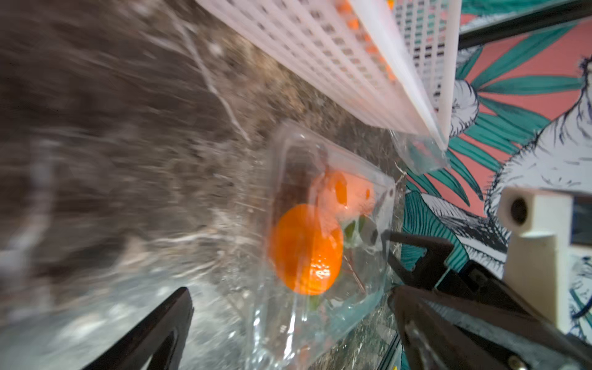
I want to know how far the spot at (132, 44) is from the spot at (432, 195). (Unit: centimetres)
Answer: 67.4 centimetres
What is the distance between the camera and the spot at (132, 44) in centimetres?
Answer: 10.5 centimetres
Find which of the spot at (502, 55) and the spot at (109, 331) lies farther from the camera.
Answer: The spot at (502, 55)
Which one is farther, camera-wise: the spot at (432, 195) or the spot at (78, 276)?
Answer: The spot at (432, 195)
